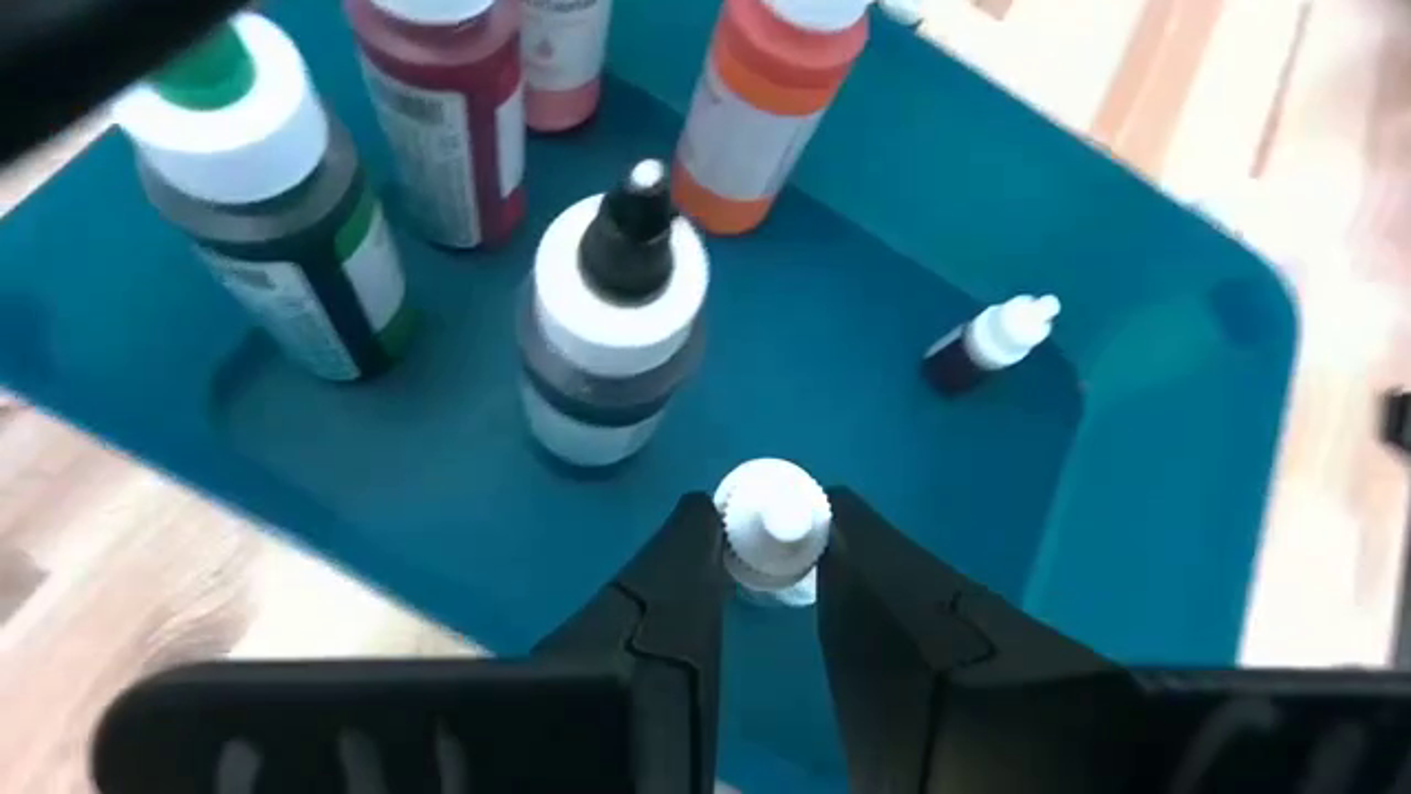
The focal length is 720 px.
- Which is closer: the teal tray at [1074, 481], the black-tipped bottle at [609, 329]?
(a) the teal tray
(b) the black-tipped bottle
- b
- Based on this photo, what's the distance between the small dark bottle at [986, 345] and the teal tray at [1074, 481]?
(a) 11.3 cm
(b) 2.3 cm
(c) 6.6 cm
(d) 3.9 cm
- c
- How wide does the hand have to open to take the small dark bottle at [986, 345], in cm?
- 1.8 cm
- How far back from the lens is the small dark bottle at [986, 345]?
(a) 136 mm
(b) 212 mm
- b
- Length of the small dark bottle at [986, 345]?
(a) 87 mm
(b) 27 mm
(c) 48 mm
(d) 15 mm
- c
